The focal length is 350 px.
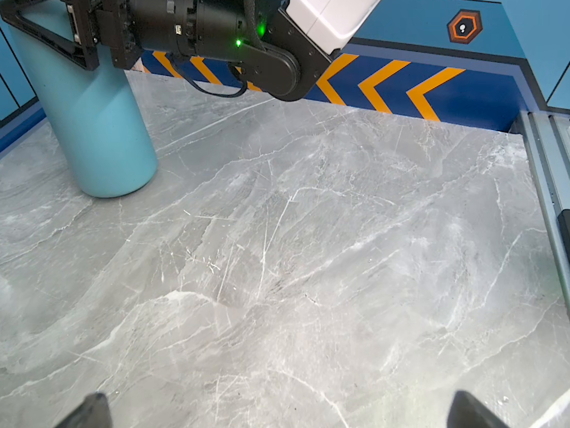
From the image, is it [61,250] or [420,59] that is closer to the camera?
[61,250]

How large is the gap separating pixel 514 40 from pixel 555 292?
1.142 feet

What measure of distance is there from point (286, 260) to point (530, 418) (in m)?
0.24

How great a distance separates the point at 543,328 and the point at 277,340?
249mm

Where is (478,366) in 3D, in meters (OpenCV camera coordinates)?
(0.168, 0.124, 0.303)

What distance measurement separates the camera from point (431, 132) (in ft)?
1.72

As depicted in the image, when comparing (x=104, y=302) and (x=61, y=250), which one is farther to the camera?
(x=61, y=250)

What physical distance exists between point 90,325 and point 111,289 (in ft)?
0.12

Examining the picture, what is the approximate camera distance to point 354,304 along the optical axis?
0.34 m

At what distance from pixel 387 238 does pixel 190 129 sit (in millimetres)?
324

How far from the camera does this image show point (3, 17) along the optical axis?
28.8 centimetres

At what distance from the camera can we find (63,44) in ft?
0.98

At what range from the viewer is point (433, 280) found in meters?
0.36

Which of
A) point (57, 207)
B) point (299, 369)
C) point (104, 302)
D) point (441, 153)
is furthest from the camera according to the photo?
point (441, 153)

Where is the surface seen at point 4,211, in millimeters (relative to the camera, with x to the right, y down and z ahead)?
(-341, -3, 416)

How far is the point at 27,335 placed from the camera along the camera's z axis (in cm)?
31.7

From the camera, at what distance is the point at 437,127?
532 millimetres

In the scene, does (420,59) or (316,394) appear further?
(420,59)

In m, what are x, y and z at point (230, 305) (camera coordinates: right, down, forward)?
(-0.054, 0.084, 0.338)

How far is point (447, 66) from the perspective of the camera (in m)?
0.55

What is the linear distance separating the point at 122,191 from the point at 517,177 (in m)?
0.50

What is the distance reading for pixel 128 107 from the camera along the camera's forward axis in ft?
1.24

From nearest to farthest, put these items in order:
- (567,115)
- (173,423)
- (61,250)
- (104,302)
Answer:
(173,423) < (104,302) < (61,250) < (567,115)
